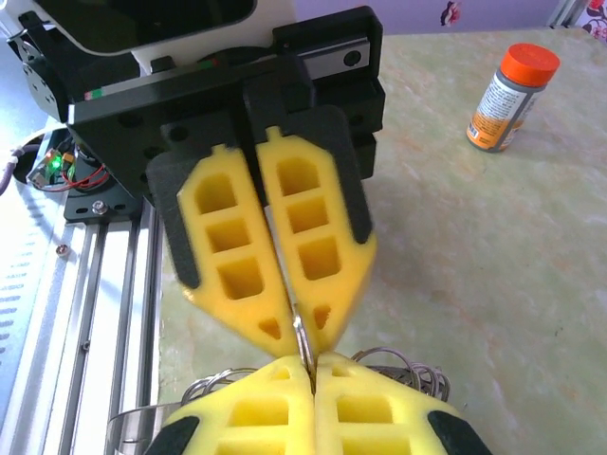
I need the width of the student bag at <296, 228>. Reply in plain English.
I can't spot any student bag.
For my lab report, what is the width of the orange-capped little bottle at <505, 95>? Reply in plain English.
About 50 mm.
